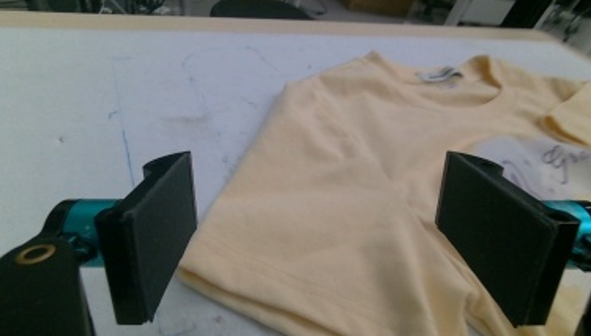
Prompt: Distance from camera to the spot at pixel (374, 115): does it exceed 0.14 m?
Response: yes

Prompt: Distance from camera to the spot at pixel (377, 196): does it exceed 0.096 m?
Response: yes

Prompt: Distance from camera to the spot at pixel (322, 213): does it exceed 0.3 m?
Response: no

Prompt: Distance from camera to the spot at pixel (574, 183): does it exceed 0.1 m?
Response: yes

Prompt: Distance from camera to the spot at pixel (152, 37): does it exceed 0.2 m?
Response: yes

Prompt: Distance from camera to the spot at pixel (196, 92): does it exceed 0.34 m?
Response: no

